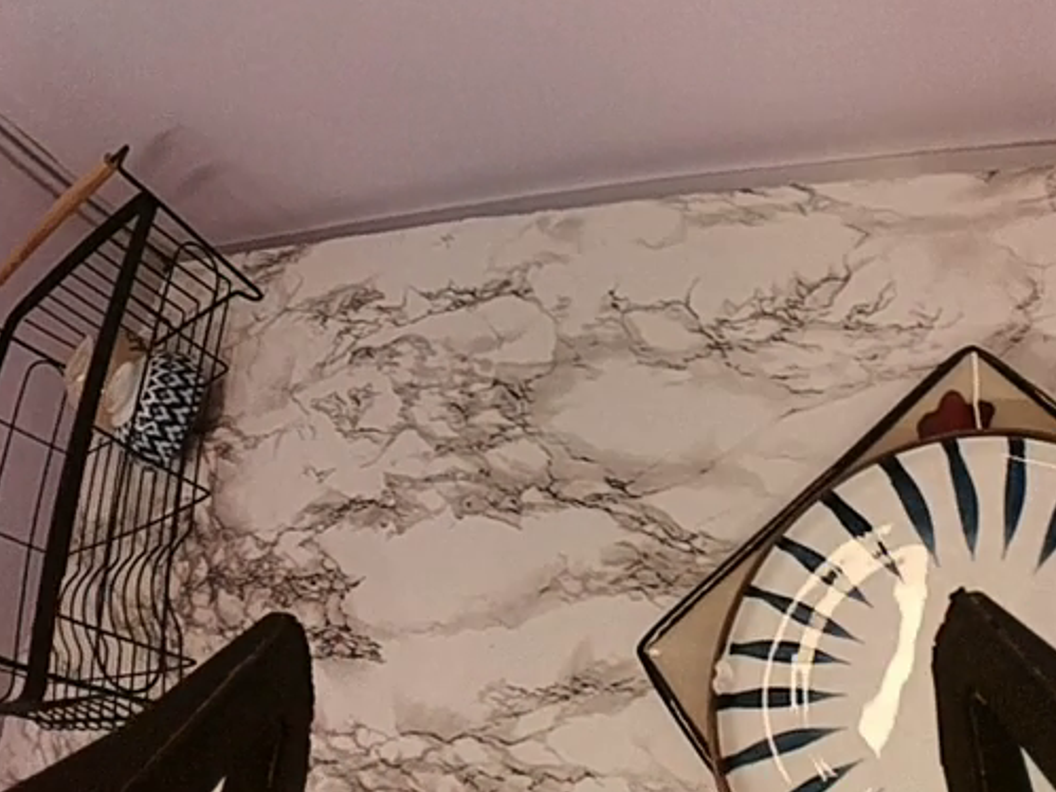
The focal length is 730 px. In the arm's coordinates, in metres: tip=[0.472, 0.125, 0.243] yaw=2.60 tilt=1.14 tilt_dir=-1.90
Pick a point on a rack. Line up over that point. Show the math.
Rack: pixel (70, 517)
Spot straight below the gripper: (837, 707)
Gap right in the picture ~ -0.413 m
Gap up in the picture ~ 0.087 m
Picture right, in the arm's axes = (cos(yaw), sin(yaw)) = (cos(2.60), sin(2.60)) = (-0.857, 0.516)
Picture up, in the arm's axes = (-sin(yaw), cos(yaw)) = (-0.516, -0.857)
Move = gap right * picture right + gap up * picture up = -0.413 * (-0.857, 0.516) + 0.087 * (-0.516, -0.857) = (0.309, -0.288) m
Goal = tip + move = (0.472, 0.125) + (0.309, -0.288) = (0.781, -0.163) m
Length of the move = sqrt(0.309**2 + (-0.288)**2) = 0.422 m
Lined up already (within 0.02 m)? 0.422 >= 0.02, so no
